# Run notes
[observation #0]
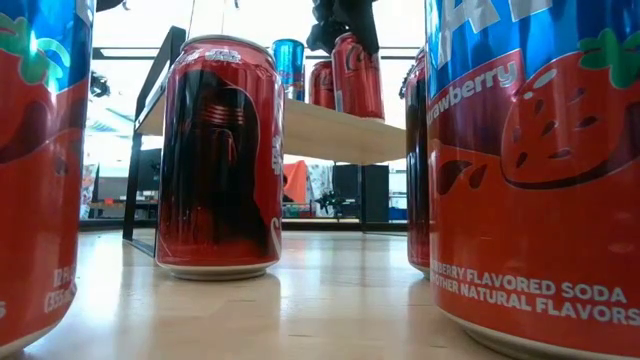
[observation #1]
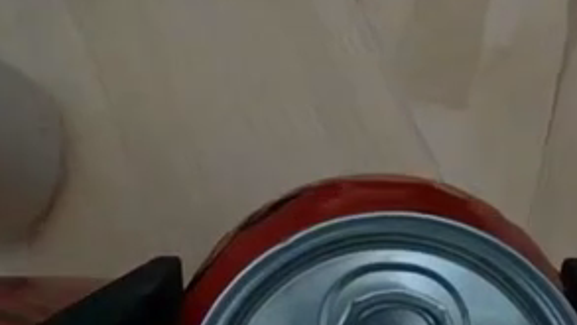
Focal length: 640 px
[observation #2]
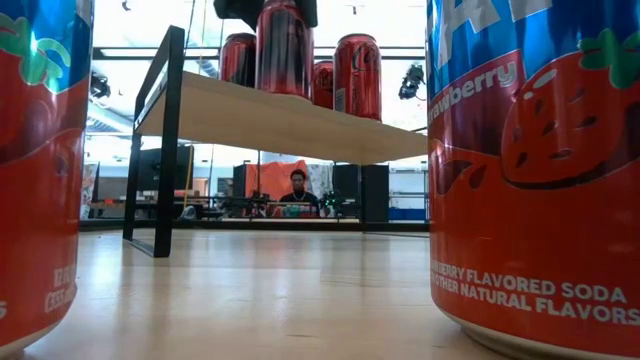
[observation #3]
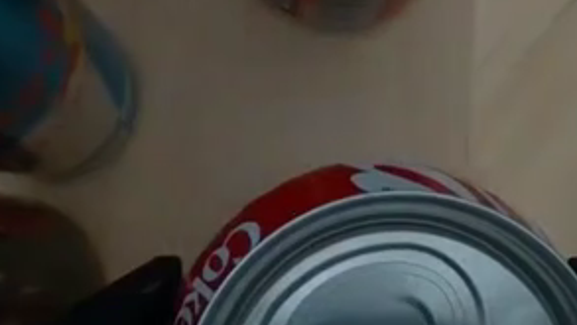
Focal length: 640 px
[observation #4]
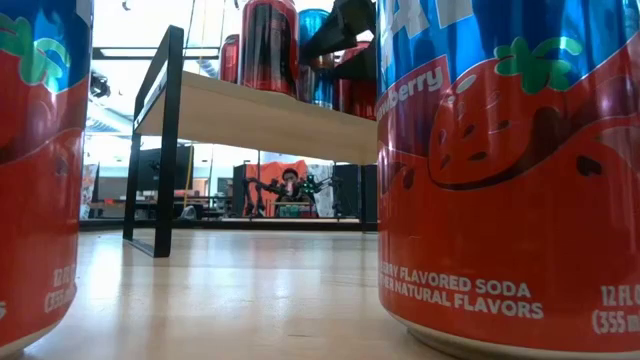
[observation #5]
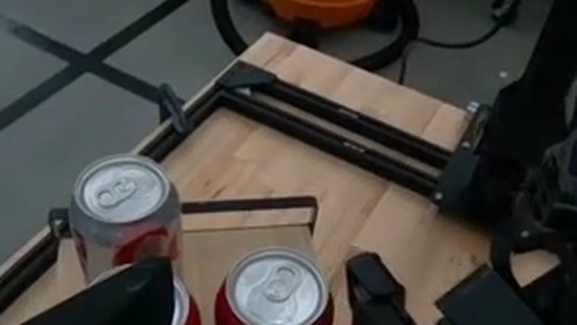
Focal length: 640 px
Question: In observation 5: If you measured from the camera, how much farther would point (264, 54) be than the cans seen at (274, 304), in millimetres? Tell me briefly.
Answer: I'd say 607 mm.

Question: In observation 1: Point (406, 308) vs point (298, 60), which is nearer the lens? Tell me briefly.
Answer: That's point (406, 308).

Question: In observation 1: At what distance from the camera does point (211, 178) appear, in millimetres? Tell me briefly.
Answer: Estimated at 211 mm.

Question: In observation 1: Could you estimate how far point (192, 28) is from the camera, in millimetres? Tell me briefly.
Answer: I'd estimate 221 mm.

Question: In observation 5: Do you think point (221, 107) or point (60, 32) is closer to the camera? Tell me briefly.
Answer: That would be point (221, 107).

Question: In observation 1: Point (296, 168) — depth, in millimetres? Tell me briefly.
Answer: It's 210 mm away.

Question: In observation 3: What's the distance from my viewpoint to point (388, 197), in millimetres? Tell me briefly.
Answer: The camera is 76 mm from point (388, 197).

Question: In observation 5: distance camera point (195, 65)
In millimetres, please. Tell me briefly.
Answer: Estimated at 2286 mm.

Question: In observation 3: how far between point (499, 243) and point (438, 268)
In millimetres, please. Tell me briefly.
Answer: The distance is about 8 mm.

